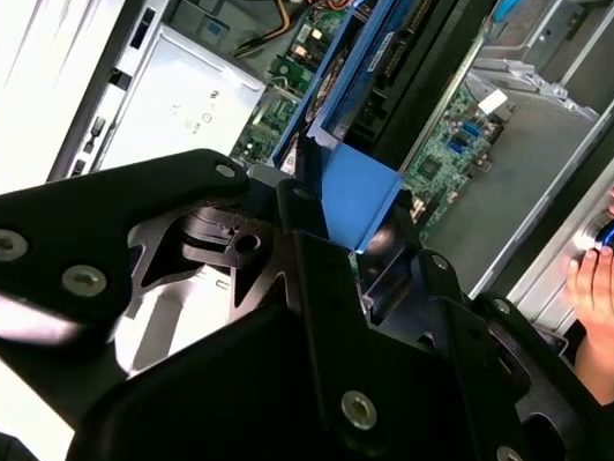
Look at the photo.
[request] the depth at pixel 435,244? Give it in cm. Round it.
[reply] 51
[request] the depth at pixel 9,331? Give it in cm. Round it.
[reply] 6
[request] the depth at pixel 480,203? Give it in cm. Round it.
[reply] 47
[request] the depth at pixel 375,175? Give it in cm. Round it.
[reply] 13
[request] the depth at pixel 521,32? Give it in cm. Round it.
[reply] 36
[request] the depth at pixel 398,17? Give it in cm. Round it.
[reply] 14
